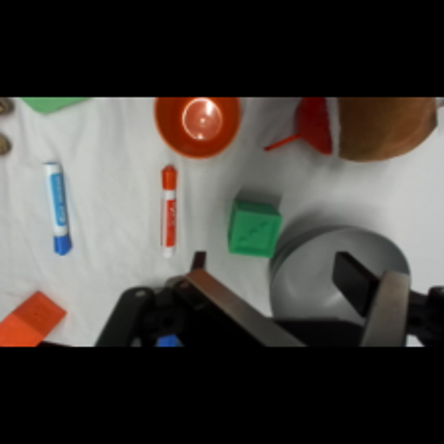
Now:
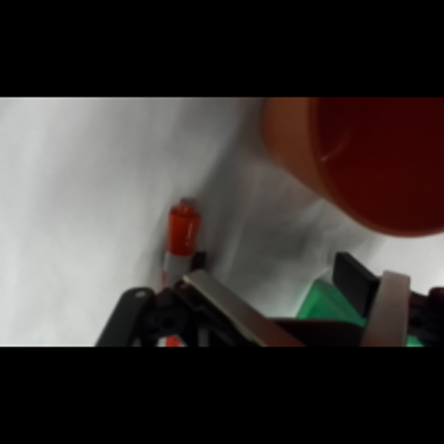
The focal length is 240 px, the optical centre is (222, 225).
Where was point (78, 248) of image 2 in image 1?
[115, 199]
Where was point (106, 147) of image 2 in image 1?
[117, 153]
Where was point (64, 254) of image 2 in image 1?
[111, 203]
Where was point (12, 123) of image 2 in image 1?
[82, 152]
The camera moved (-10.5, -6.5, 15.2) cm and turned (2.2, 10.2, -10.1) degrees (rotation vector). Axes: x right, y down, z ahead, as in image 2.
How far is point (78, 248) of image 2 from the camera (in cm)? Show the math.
Match in image 1: (115, 199)
Lens distortion: small
With the camera's turn undone = (115, 199) rotated by (-2.2, -10.2, 10.1) degrees = (66, 182)
Parallax in y = 182 - 248 = -66 px
Pixels from centre = 182 - 225 = -43 px
Depth = (focal length × move down - pixels from centre × move ahead) / parallax = (240 × (-6.5) - (-43) × 15.2) / (-66) = (-1560 - (-653.6)) / (-66) = -906.4 / (-66) = 13.7 cm
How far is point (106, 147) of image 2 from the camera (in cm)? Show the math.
Match in image 1: (117, 153)
Lens distortion: small
With the camera's turn undone = (117, 153) rotated by (-2.2, -10.2, 10.1) degrees = (79, 134)
Parallax in x = 79 - 106 = -27 px
Pixels from centre = 79 - 222 = -143 px
Depth = (focal length × move right - pixels from centre × move ahead) / parallax = (240 × (-10.5) - (-143) × 15.2) / (-27) = (-2520 - (-2173.6)) / (-27) = -346.4 / (-27) = 12.8 cm
